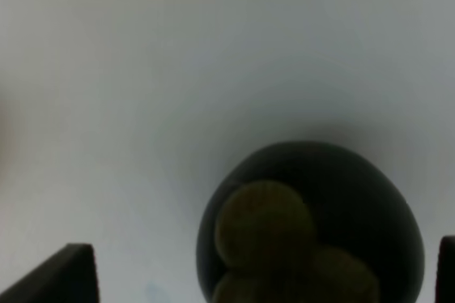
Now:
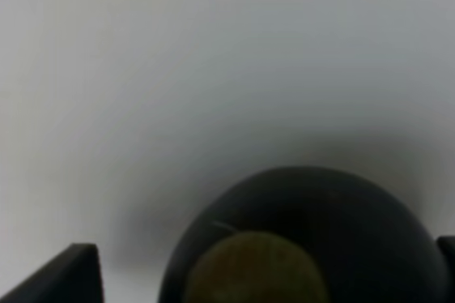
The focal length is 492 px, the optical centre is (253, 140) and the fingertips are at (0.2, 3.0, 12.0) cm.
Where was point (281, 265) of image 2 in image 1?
[275, 198]
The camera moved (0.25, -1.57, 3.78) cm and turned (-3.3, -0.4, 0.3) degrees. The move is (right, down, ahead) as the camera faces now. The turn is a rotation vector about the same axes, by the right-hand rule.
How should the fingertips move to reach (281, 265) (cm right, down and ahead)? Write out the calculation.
In image 1: (275, 198)
Lens distortion: small
With the camera's turn undone = (275, 198) rotated by (3.3, 0.4, -0.3) degrees = (279, 169)
Parallax in y = 169 - 265 = -96 px
Pixels from centre = 169 - 140 = 29 px
Depth = (focal length * move down - pixels from centre * move ahead) / parallax = (492 * (-1.57) - 29 * 3.78) / (-96) = (-772.44 - 109.62) / (-96) = -882.06 / (-96) = 9.2 cm
Right of the camera = (x - centre x) * depth / focal length = (281 - 253) * 9.2 / 492 = 0.5 cm
Down from the camera = (y - centre y) * depth / focal length = (265 - 140) * 9.2 / 492 = 2.3 cm
Offset = (right, down, depth) - fingertips = (0.5, 2.3, 9.2) - (0.2, 3.0, 12.0) = (0.3, -0.7, -2.8) cm
Between the fingers? maybe
